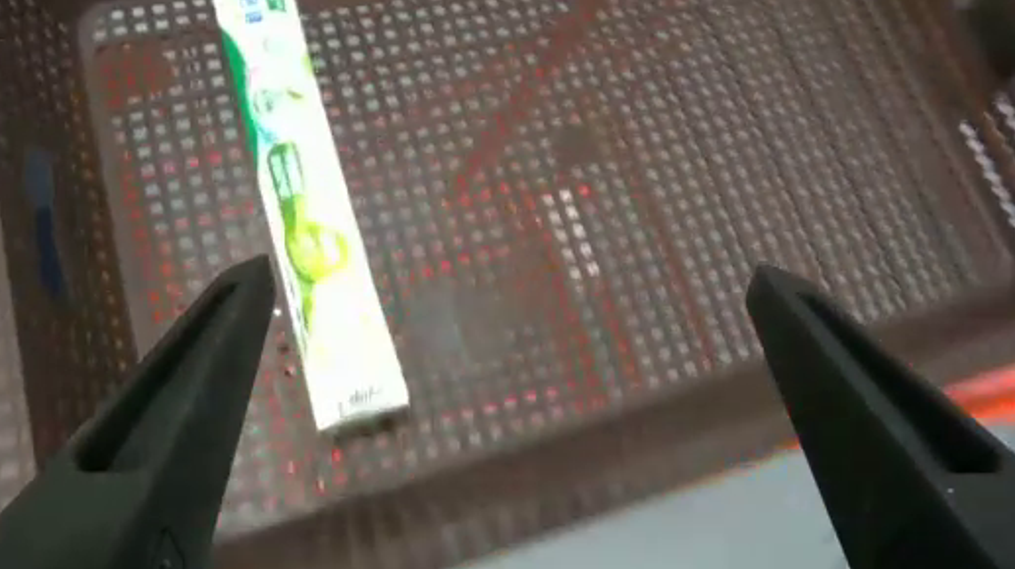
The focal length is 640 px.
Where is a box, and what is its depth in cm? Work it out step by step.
Position in the image: (358, 389)
Edges: (263, 203), (345, 182)
Size in the image = sqrt((345 - 263)^2 + (203 - 182)^2) = 85 px
Physical size ≈ 3.9 cm
Depth = focal length * physical size / size in the image = 640 * 3.9 / 85 = 29.4 cm
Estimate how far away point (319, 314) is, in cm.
28.7
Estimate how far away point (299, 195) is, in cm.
30.0
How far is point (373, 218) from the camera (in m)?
0.338
